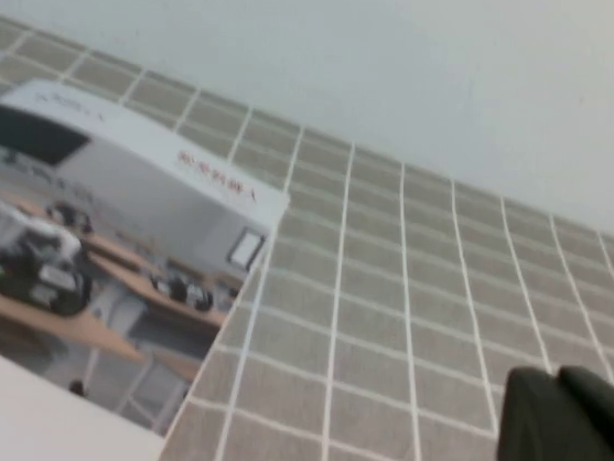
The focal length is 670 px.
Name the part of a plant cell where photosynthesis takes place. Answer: the chloroplast
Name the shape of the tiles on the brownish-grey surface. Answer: four-sided, roughly square
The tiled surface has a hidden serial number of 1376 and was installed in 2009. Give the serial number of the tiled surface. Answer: 1376
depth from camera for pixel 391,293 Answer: 17.6 inches
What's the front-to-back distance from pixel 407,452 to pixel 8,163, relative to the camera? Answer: 2.1 inches
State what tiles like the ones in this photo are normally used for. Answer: They are used to cover floors or walls with a hard, easy-to-clean surface.
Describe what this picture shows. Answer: A blurry, tilted view shows a brownish-grey tiled surface with pale grout lines, a printed item with red lettering on the left, a plain pale area above and a dark object at the bottom right corner.
